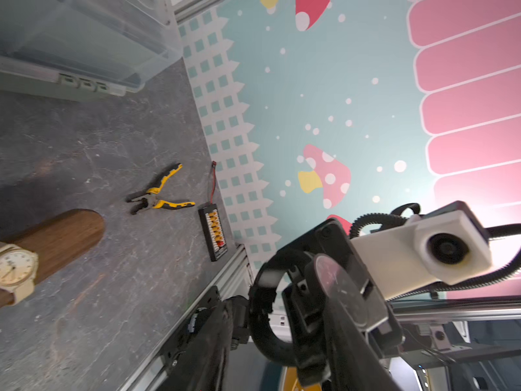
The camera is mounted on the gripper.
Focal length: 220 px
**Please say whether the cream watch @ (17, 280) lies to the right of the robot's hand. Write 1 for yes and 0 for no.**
0

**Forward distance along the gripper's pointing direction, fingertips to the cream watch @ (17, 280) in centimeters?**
8.3 cm

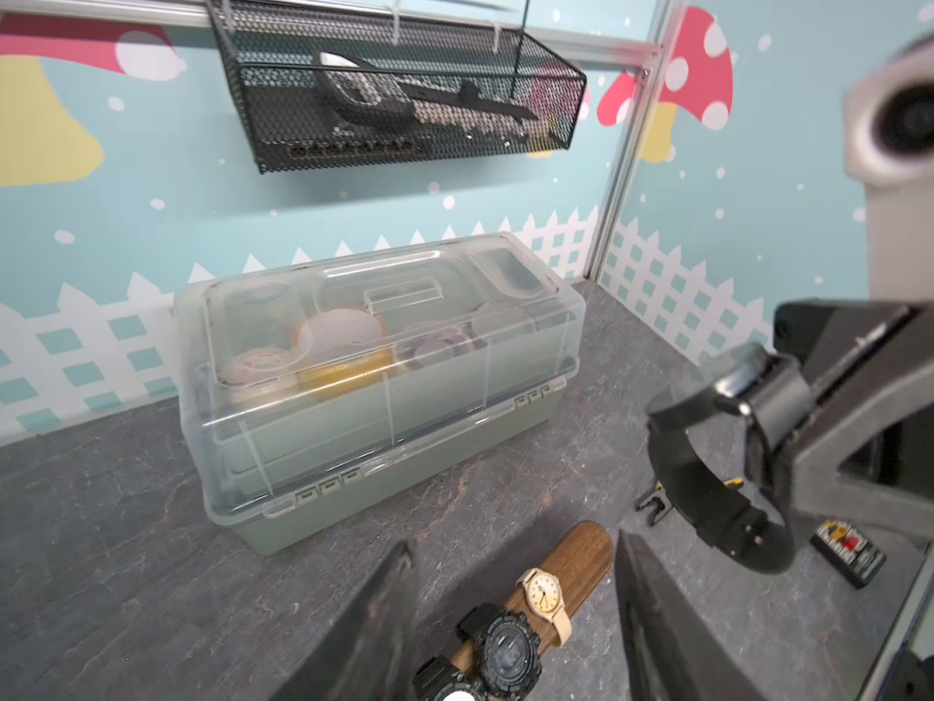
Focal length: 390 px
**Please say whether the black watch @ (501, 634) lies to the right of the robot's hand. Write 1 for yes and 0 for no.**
0

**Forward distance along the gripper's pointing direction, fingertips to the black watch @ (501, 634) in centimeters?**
11.8 cm

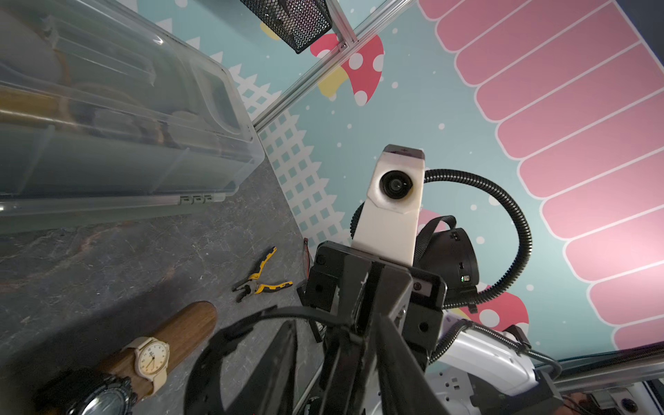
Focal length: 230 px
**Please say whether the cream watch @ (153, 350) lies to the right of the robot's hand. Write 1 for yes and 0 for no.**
0

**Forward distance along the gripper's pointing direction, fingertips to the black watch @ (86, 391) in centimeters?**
4.9 cm

